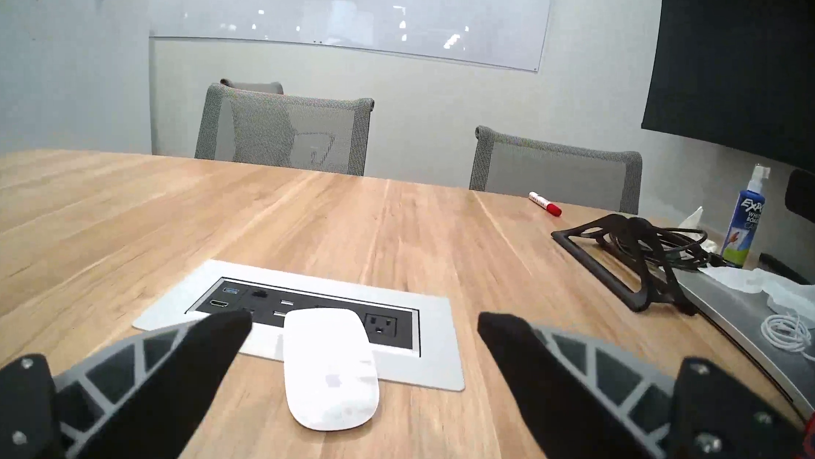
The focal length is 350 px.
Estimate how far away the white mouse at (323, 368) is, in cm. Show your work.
True size: about 5.6 cm
Endpoints: (284, 372), (374, 365)
Size in pixels = sqrt((374 - 284)^2 + (372 - 365)^2) = 90 px
Distance = focal length * true size / size in pixels = 350 * 5.6 / 90 = 21.8 cm
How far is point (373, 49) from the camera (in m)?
2.309
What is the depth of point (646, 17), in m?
1.104
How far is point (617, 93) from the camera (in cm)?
130.8
